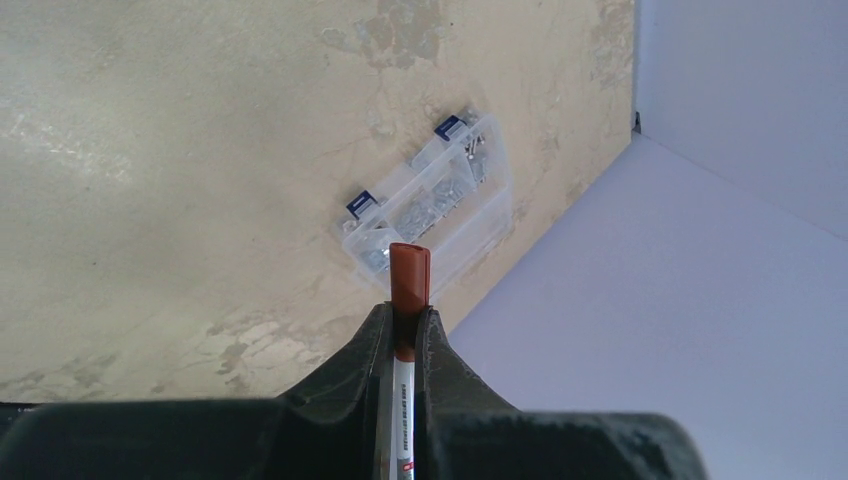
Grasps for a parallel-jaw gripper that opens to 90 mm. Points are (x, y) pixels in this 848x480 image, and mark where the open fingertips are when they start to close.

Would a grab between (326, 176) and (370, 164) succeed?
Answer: No

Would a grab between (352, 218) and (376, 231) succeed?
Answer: No

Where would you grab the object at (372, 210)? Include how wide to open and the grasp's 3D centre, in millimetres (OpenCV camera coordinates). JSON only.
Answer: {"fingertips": [[337, 210], [377, 196]], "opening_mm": 45, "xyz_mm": [-72, -40, 421]}

